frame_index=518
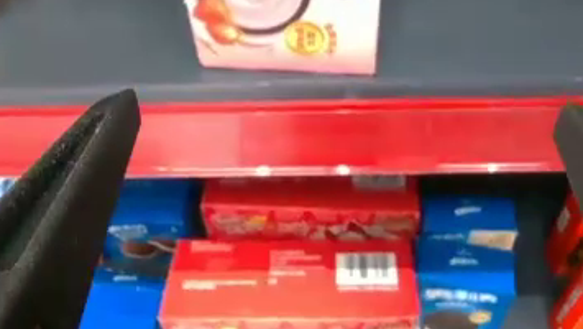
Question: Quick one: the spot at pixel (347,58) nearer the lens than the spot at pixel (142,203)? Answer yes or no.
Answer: yes

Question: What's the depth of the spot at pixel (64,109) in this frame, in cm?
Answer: 26.7 cm

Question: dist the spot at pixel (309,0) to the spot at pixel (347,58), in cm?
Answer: 3.5 cm

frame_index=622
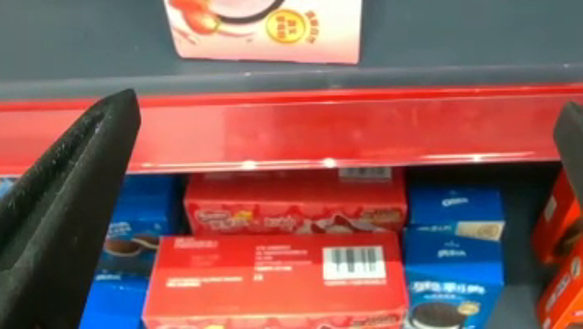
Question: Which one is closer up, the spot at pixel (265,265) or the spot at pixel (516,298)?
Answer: the spot at pixel (265,265)

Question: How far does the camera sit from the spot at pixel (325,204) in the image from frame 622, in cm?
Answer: 49.7 cm

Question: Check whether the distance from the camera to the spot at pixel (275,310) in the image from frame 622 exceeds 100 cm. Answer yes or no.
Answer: no

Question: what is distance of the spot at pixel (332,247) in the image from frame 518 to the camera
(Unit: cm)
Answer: 50.9 cm

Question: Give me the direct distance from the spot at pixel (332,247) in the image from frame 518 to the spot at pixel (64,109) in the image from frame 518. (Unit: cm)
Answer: 30.4 cm

